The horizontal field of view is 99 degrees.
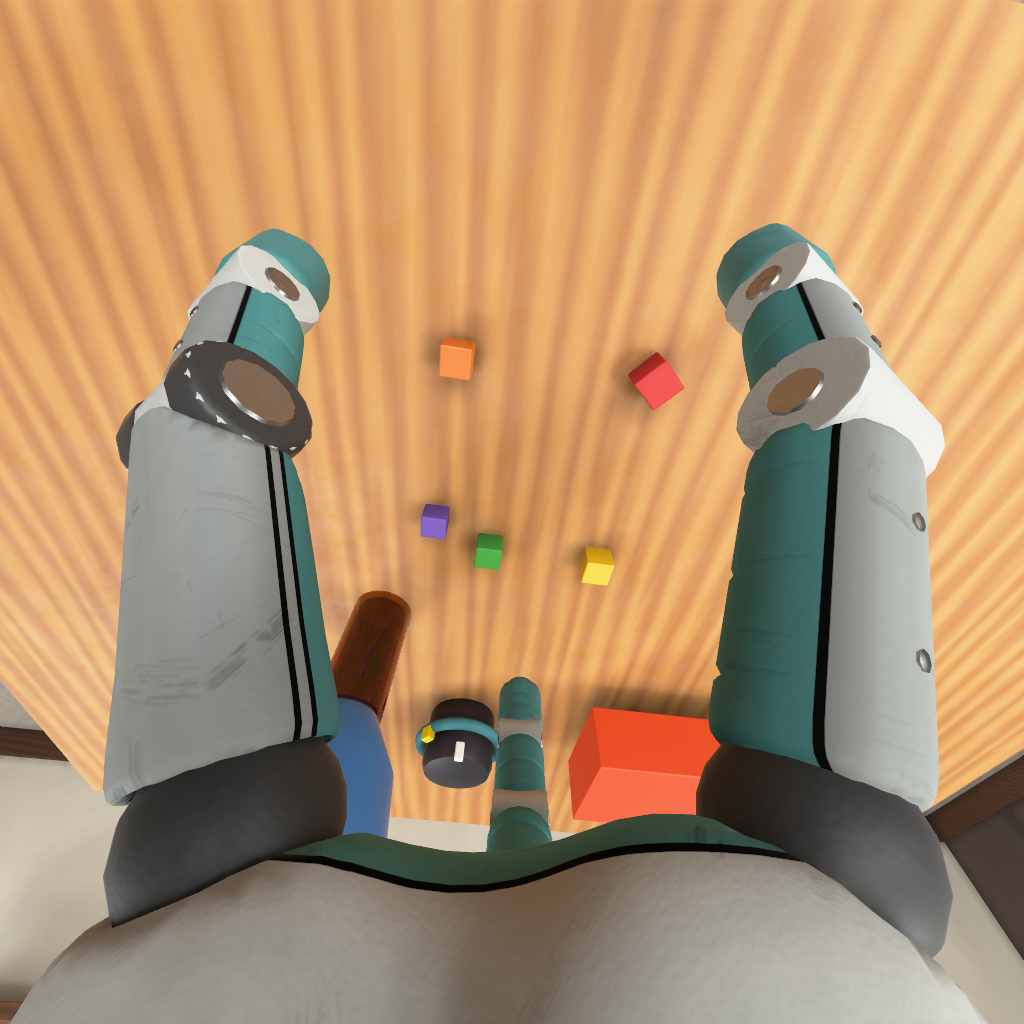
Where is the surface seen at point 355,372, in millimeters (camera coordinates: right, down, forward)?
(-138, -123, 384)

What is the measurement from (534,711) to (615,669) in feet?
1.557

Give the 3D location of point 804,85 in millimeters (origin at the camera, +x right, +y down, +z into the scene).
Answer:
(185, -269, 275)

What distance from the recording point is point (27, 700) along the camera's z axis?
68.8 cm

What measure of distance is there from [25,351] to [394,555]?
367 mm

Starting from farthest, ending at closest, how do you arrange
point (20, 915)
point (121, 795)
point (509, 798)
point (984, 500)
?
point (20, 915) > point (984, 500) > point (509, 798) > point (121, 795)

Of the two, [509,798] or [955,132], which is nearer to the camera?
[509,798]

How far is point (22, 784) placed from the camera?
1.988 meters

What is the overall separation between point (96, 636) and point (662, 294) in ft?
2.647

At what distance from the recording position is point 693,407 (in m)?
0.395

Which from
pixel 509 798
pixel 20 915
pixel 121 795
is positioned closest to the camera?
pixel 121 795

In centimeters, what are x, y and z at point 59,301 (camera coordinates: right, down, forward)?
(-37.0, -17.2, 35.7)

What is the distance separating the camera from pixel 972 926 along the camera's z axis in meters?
2.082

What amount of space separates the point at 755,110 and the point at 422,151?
0.220 metres

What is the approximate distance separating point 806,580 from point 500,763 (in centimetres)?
14.2

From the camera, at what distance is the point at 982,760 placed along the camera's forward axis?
0.724m

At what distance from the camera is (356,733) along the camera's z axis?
0.378 metres

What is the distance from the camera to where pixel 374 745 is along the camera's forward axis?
15.03 inches

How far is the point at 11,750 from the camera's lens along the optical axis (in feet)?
6.800

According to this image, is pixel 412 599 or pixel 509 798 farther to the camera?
pixel 412 599

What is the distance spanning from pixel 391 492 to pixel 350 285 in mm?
193

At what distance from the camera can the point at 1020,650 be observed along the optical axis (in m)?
0.569

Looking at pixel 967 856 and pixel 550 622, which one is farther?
pixel 967 856
